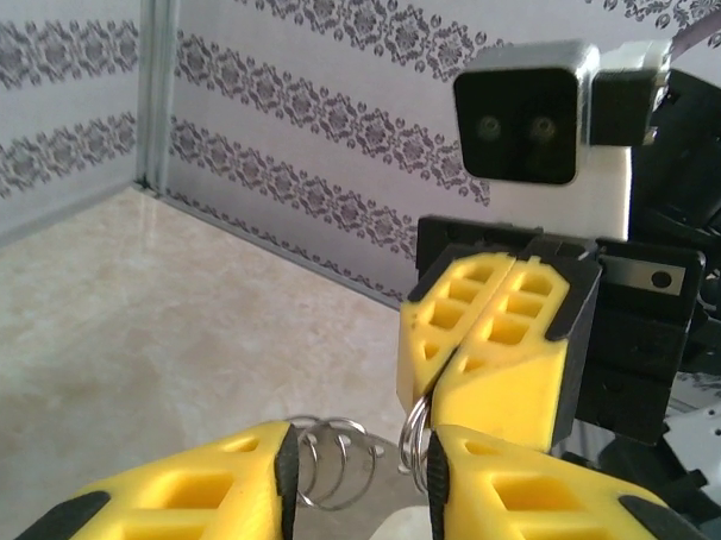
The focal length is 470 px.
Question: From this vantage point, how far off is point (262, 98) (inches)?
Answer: 27.8 in

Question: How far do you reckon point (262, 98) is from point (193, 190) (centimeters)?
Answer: 22.4 cm

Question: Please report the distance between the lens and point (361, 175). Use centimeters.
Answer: 71.3 cm

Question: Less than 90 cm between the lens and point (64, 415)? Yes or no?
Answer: yes

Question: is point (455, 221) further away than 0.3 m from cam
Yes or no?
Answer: no

